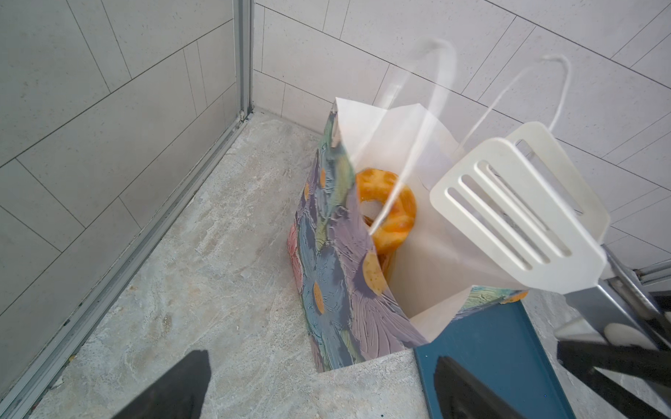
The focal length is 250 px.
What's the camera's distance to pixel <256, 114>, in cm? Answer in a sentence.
In this image, the depth of pixel <256, 114> is roughly 61.0 centimeters.

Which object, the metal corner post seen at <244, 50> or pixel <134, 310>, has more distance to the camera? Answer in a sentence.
Of the metal corner post seen at <244, 50> and pixel <134, 310>, the more distant from the viewpoint is the metal corner post seen at <244, 50>.

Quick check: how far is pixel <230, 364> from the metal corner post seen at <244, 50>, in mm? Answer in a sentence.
A straight line from pixel <230, 364> to the metal corner post seen at <244, 50> would be 555 millimeters long.

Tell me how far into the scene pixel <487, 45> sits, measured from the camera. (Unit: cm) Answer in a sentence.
From the lens, pixel <487, 45> is about 48.1 centimeters away.

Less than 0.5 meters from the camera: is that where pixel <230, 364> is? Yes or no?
Yes.

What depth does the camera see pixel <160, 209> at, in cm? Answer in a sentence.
Seen from the camera, pixel <160, 209> lies at a depth of 43.7 centimeters.

